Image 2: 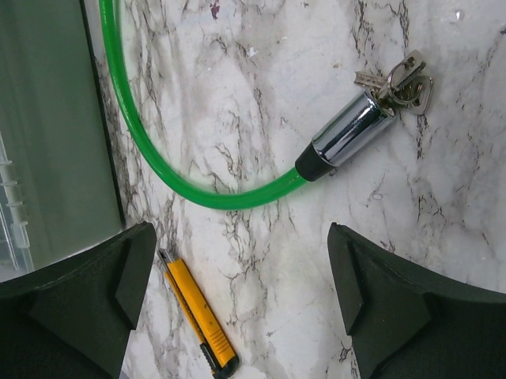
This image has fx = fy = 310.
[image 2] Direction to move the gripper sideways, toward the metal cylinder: right.
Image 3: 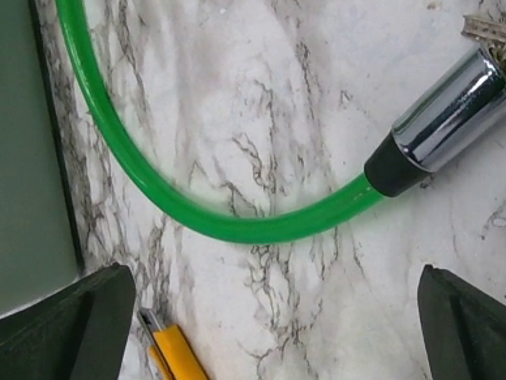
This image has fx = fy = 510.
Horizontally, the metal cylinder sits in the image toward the right.
